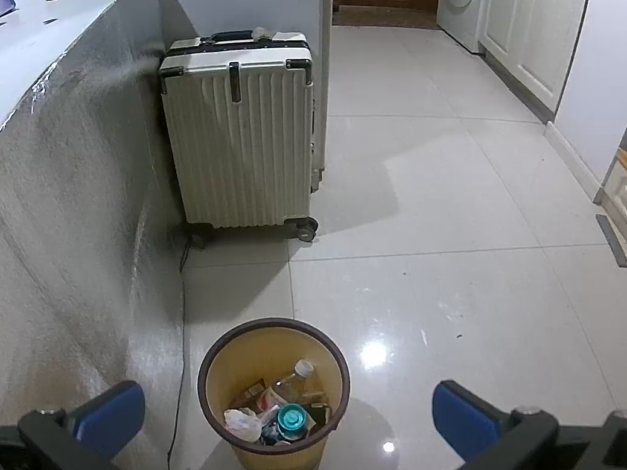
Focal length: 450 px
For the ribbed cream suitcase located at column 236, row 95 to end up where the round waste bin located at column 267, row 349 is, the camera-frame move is 76mm right, 532mm down and 108mm back.
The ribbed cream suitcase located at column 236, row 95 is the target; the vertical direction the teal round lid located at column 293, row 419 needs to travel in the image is up.
